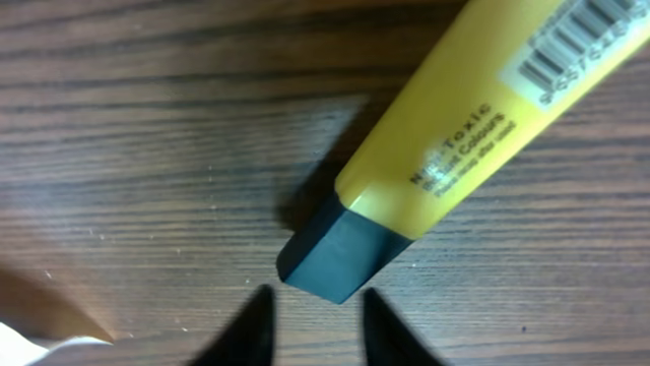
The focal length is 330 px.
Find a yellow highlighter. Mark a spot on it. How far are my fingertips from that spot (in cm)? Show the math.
Where the fingertips would meet: at (321, 302), depth ~ 9.5 cm
Yellow highlighter: at (524, 52), depth ~ 5.1 cm
Forward = object depth - fingertip depth = 5.1 - 9.5 = -4.4 cm
Right of the fingertips ~ 3.2 cm
Down from the fingertips ~ -5.5 cm
Straight-line distance = sqrt(forward**2 + right**2 + down**2) = sqrt((-4.4)**2 + 3.2**2 + (-5.5)**2) = 7.7 cm
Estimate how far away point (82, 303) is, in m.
0.146
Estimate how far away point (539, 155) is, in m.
0.079
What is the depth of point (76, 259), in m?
0.125
